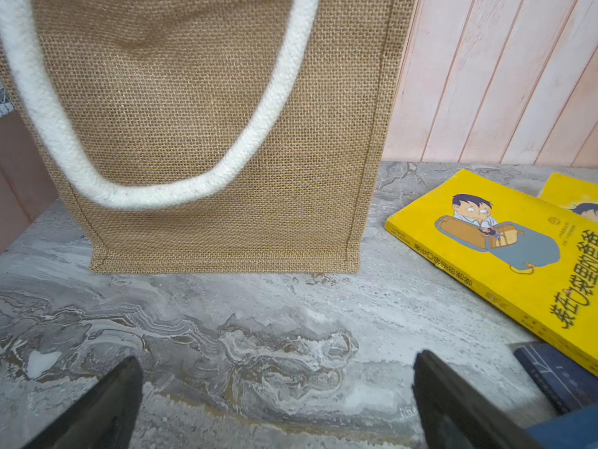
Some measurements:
Direction to move the gripper sideways, away from the yellow book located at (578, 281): left.
the canvas bag located at (160, 35) is the destination; in depth from the camera, the yellow book goes closer
Looking at the image, the canvas bag located at (160, 35) is positioned relative to the yellow book in this vertical direction: up.
Which way the canvas bag located at (160, 35) moves to reach the yellow book, left or right in the image: right.
